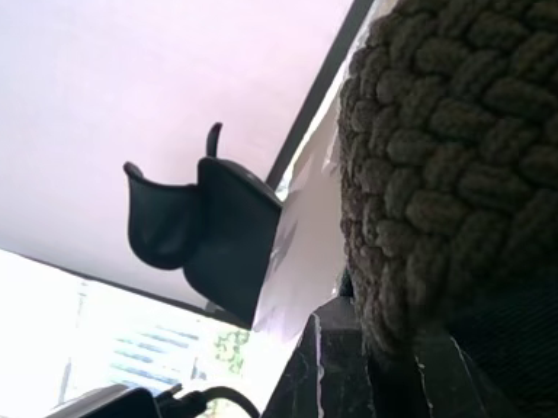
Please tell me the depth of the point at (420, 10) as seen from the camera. 7.1 centimetres or so.
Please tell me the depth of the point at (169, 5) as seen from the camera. 96.5 centimetres or so.
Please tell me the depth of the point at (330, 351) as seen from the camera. 7.2 centimetres or so.
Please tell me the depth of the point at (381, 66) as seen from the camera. 7.2 centimetres or so.
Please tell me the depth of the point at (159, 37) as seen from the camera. 101.2 centimetres or so.
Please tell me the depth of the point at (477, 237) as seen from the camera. 6.0 centimetres or so.
